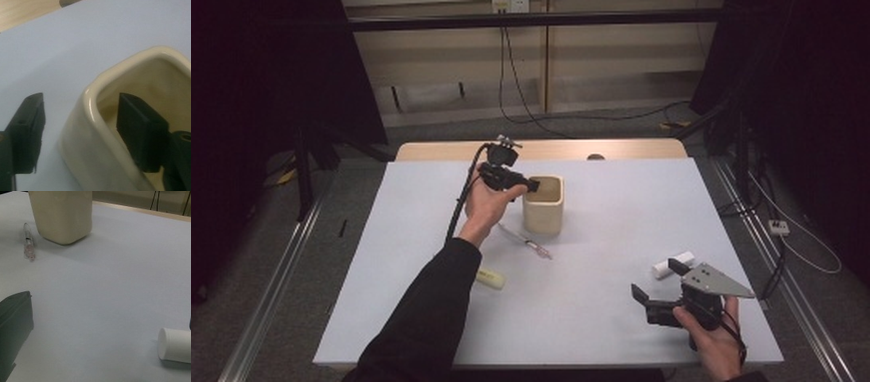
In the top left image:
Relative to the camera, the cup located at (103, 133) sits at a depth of 8 cm.
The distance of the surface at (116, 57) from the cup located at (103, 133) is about 19 cm.
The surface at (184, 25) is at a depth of 34 cm.
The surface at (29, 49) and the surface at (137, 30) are 17 cm apart.
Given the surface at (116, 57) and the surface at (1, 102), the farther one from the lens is the surface at (116, 57).
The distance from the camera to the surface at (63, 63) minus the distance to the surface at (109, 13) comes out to -7 cm.
